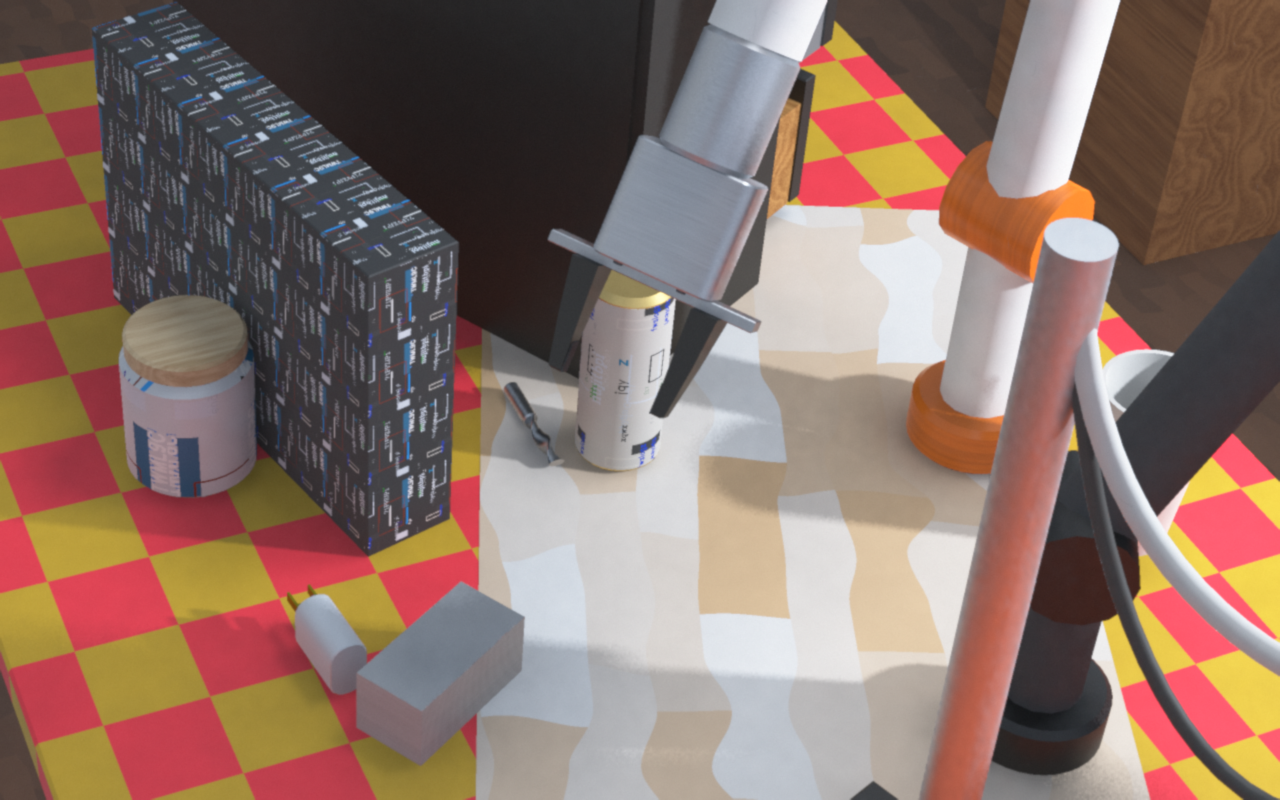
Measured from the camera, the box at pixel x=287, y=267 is 4.4 feet away.
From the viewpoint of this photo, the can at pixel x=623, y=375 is 4.7 feet away.
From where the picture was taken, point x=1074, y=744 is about 4.2 feet away.
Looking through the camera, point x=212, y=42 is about 4.7 feet away.
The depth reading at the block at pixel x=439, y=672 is 4.2 feet.
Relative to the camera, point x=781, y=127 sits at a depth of 5.3 feet.
